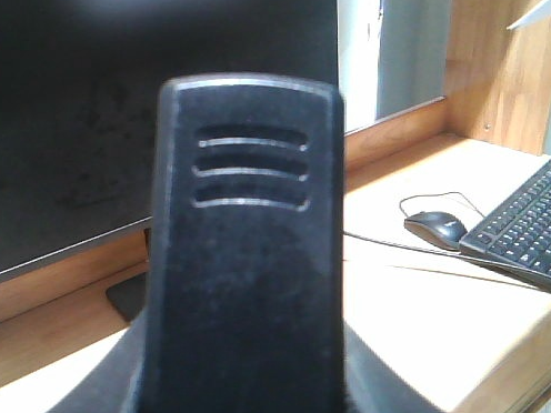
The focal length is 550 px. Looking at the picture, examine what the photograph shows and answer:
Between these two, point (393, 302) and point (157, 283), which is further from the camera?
point (393, 302)

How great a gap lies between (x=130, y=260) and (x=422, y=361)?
443mm

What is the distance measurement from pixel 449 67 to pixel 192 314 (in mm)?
1237

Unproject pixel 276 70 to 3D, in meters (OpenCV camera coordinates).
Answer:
(0.000, -0.171, 0.695)

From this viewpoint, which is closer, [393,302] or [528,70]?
[393,302]

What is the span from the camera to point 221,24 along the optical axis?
2.046ft

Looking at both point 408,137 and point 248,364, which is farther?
point 408,137

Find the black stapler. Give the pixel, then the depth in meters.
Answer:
(249, 250), 0.088 meters

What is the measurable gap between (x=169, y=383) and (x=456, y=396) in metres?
0.573

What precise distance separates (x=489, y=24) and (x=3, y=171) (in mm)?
956

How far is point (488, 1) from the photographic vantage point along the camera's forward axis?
1.095 metres

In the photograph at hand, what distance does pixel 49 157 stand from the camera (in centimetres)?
53.6

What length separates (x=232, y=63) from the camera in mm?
651

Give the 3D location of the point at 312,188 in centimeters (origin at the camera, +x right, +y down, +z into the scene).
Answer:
(0.6, -0.3, 9.2)

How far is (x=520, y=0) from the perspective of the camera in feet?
3.441

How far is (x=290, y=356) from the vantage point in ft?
0.263

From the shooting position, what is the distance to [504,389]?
1.959 feet

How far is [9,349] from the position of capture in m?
0.686
